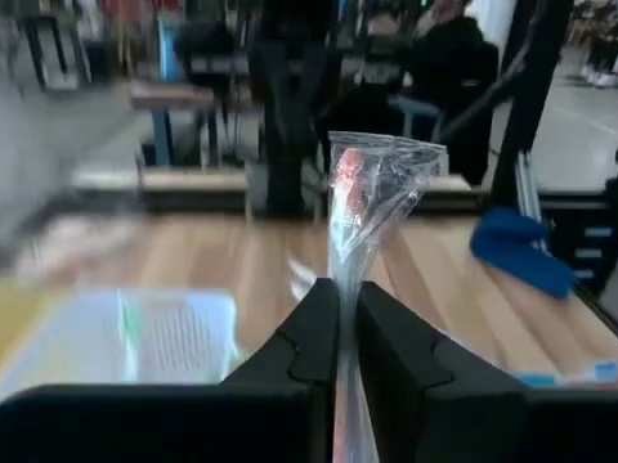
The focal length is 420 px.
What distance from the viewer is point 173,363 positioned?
0.372 metres

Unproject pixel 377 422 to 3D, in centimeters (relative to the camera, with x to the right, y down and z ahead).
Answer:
(1.3, 3.7, 8.0)

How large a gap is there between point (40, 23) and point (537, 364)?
20.130ft

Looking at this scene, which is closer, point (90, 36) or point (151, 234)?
point (151, 234)

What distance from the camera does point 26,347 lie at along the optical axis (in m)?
0.300

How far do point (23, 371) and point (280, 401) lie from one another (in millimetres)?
342

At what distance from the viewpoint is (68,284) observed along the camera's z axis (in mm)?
500

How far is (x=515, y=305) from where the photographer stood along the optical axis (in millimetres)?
490

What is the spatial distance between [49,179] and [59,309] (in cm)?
330.5

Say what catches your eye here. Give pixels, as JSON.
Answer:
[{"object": "wrapped toothbrush", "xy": [365, 193]}]

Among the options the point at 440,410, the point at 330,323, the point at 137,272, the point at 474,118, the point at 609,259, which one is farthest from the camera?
the point at 609,259

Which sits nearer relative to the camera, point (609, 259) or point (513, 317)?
point (513, 317)

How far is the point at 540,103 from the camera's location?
60.5cm

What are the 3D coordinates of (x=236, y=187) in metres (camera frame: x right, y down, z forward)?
(-0.131, -0.080, 0.753)

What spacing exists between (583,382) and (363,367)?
0.397 meters

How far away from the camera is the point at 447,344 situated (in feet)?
0.234

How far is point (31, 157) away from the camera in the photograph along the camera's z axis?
11.548 ft

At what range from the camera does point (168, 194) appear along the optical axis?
2.347 feet
